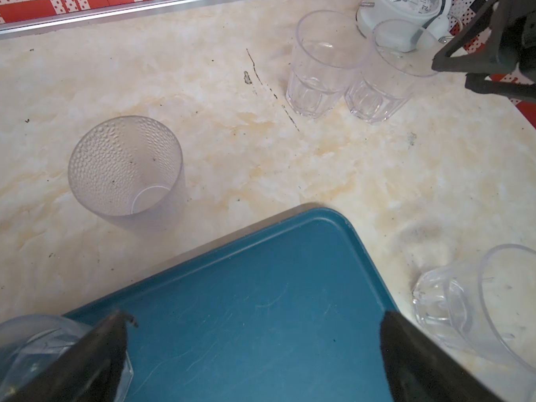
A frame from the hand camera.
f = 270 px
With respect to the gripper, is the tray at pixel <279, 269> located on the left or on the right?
right
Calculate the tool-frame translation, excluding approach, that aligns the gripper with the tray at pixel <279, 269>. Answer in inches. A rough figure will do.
right by 1, down by 4
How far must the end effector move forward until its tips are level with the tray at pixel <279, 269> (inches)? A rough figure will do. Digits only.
5
